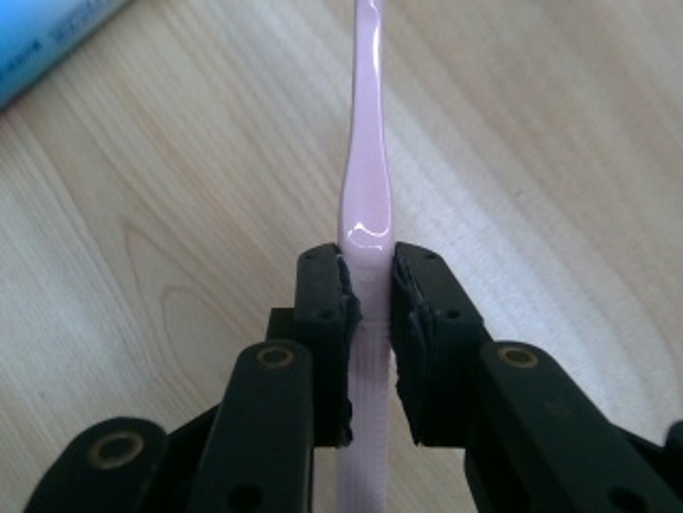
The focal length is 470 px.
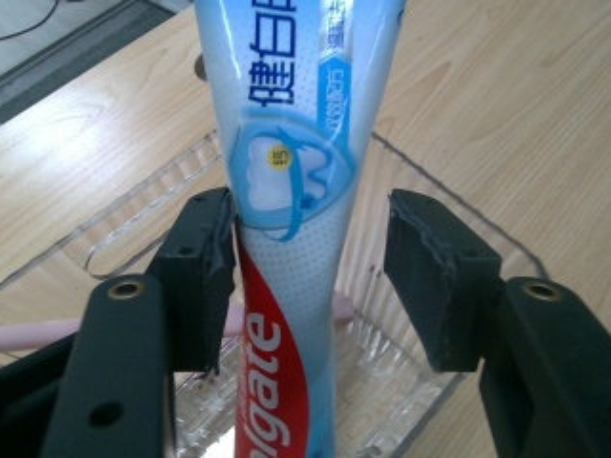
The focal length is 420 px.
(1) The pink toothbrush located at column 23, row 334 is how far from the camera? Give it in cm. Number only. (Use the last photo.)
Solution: 9.2
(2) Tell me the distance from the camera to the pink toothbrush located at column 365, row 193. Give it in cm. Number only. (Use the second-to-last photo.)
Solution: 9.3
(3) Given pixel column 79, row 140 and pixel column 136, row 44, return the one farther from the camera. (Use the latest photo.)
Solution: pixel column 136, row 44
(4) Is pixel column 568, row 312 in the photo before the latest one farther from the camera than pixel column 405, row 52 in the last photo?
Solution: No
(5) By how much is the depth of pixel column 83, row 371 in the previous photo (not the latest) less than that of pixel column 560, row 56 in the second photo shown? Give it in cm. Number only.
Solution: 13.2
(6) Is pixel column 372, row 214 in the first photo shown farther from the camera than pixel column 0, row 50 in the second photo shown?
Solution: No
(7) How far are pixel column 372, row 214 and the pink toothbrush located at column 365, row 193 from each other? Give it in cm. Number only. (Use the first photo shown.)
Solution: 0.4
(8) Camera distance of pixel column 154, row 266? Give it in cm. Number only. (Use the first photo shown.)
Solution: 17.1
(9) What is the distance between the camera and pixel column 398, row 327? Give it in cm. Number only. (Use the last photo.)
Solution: 19.0
